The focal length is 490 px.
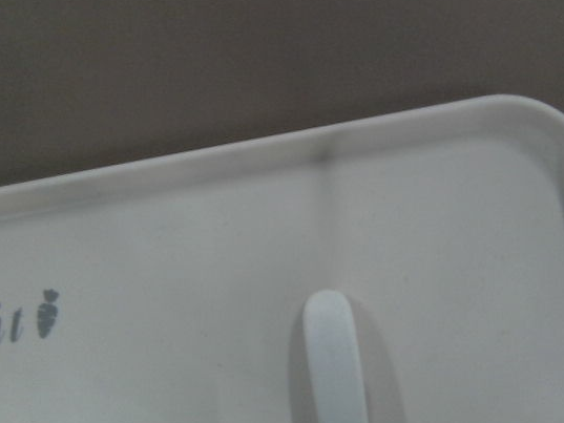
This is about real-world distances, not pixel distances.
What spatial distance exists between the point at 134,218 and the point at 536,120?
0.470 ft

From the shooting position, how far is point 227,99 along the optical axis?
0.173 m

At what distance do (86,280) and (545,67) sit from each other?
178 millimetres

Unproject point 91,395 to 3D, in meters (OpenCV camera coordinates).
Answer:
(-0.067, 0.065, 0.175)

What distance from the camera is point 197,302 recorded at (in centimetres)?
17.3

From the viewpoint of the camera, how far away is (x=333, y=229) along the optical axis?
0.560 feet

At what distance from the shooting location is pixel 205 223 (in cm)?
17.3

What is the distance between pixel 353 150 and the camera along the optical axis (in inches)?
6.69

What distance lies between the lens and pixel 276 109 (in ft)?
0.565

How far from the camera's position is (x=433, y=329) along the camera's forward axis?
0.169 m

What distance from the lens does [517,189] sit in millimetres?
168

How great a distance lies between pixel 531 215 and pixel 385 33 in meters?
0.082

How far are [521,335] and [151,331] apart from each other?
130mm

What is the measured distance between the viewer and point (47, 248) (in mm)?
175

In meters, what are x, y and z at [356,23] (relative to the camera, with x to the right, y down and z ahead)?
(0.026, -0.066, 0.171)

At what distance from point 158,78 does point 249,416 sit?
12.3 centimetres

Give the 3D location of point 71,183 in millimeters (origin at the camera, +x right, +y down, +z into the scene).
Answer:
(-72, -10, 171)

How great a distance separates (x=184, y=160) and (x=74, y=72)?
0.051m
